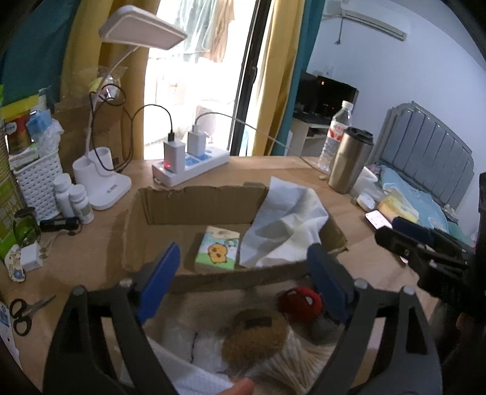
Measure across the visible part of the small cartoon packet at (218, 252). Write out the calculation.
Physical size ~ 4.5 cm
Edge pixels: (199, 248), (236, 256)
Apparent size = sqrt((236 - 199)**2 + (256 - 248)**2) = 38 px
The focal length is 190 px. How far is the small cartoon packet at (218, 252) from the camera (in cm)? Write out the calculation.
Depth = focal length * physical size / apparent size = 190 * 4.5 / 38 = 22.5 cm
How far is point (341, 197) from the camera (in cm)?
42.8
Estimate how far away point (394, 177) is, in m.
1.28
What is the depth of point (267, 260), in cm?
19.7
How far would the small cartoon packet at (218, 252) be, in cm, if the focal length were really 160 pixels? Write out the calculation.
Depth = focal length * physical size / apparent size = 160 * 4.5 / 38 = 18.9 cm
